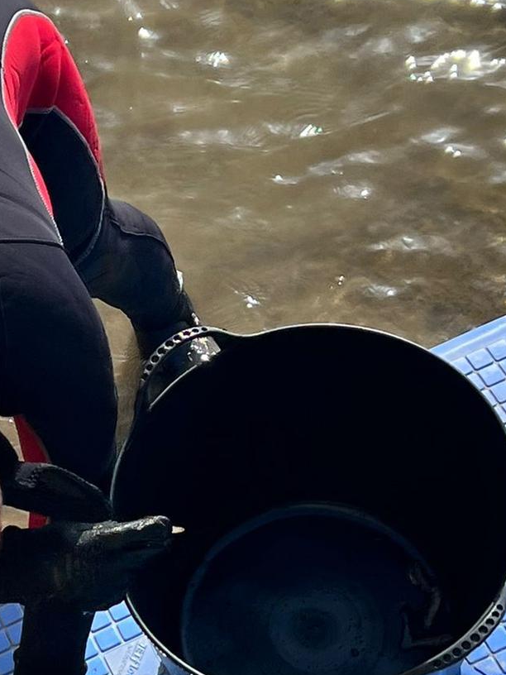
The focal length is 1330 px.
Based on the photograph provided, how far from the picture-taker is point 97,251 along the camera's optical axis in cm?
257

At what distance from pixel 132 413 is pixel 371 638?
1050 millimetres

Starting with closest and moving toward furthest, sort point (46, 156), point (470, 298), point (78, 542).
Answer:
point (78, 542)
point (46, 156)
point (470, 298)

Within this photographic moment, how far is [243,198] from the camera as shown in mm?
3566

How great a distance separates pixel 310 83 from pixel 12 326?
83.5 inches

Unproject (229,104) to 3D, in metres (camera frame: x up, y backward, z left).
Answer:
(0.65, -3.70, 0.07)

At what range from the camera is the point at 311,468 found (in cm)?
244

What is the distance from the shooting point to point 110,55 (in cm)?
376

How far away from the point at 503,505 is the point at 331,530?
0.49 metres

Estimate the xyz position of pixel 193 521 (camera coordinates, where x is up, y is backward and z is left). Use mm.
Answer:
(-331, -2391, 109)

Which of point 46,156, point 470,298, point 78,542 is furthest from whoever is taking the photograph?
point 470,298

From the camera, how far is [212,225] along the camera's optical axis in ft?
11.6

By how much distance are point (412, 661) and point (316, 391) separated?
1.61ft

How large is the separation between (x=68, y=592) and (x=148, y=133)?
2055 mm

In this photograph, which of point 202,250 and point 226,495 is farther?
point 202,250

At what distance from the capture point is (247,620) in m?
2.37

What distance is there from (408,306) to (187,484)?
1245 mm

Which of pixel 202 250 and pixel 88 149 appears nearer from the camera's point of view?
pixel 88 149

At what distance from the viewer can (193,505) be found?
2.37 m

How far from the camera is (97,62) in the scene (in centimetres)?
376

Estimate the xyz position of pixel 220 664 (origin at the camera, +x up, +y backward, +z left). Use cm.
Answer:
(-57, -231, 6)

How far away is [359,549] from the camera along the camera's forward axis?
2442mm

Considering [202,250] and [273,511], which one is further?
[202,250]
